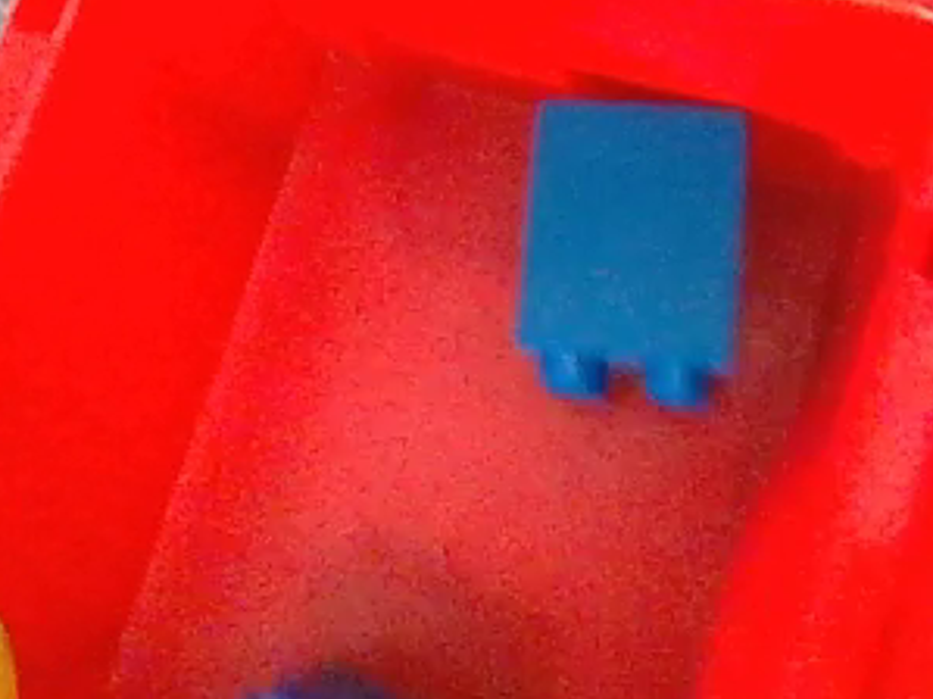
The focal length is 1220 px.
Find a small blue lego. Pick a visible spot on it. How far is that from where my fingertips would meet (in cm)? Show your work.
Where the fingertips would meet: pixel (488, 673), depth ≈ 9.3 cm
Small blue lego: pixel (641, 185), depth ≈ 18.0 cm
Forward = object depth − fingertip depth = 18.0 − 9.3 = 8.7 cm
Right of the fingertips ≈ 2.3 cm
Down from the fingertips ≈ -3.9 cm
Distance = √(forward² + right² + down²) = √(8.7² + 2.3² + (-3.9)²) = 9.8 cm
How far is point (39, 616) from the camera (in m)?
0.181
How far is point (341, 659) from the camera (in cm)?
20.3
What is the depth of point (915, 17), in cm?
13.5
